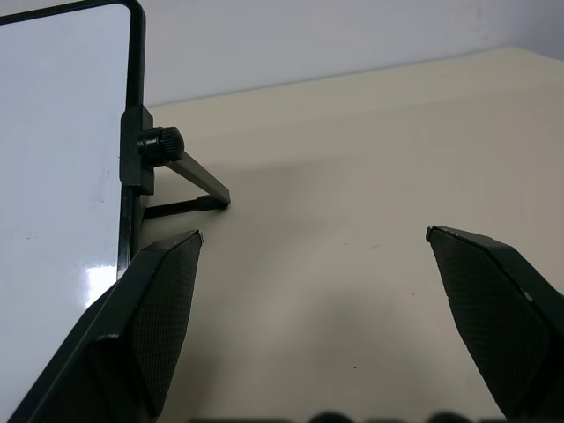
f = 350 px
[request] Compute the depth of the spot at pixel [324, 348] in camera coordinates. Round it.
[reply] 6 inches or so.
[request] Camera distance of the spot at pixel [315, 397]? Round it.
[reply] Around 6 inches.
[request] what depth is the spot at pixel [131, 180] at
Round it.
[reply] Roughly 5 inches.
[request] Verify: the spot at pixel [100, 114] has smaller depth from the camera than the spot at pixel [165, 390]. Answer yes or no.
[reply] no
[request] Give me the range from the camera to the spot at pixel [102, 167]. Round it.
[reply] 6 inches or so.
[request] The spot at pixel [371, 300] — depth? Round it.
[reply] 7 inches from the camera.
